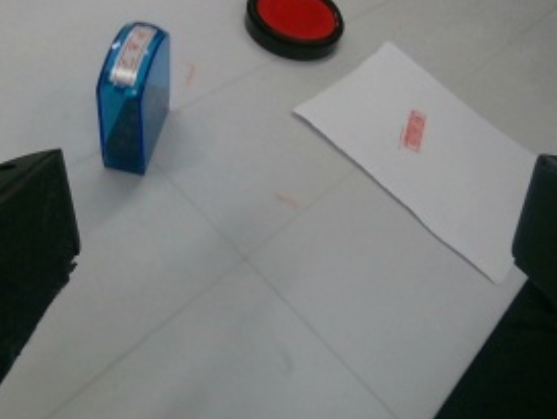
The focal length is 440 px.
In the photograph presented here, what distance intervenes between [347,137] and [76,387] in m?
0.19

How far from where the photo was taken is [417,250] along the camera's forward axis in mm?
237

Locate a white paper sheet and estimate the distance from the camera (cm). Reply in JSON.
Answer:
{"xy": [433, 156], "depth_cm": 27.7}

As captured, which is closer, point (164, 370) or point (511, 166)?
point (164, 370)

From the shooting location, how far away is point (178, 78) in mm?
264

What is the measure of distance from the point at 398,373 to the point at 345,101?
16.7 centimetres

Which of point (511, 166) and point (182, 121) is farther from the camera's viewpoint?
point (511, 166)

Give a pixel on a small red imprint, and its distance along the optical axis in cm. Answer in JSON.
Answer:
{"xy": [413, 129], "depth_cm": 28.5}

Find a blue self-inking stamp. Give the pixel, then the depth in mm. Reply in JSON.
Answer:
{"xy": [133, 95], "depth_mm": 180}

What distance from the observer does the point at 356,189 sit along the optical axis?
249 mm

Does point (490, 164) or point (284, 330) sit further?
point (490, 164)

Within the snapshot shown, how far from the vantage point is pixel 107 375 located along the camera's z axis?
0.17 metres

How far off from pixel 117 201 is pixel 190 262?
4.7 centimetres

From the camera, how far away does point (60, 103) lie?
0.23 metres

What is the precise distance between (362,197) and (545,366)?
5.09 inches

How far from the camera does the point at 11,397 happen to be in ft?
0.52

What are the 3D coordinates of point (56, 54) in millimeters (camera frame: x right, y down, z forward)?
(-130, -90, 252)

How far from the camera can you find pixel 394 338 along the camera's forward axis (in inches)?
8.17

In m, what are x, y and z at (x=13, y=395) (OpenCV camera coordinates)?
(-0.098, 0.068, 0.159)

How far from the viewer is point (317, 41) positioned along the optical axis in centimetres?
29.2
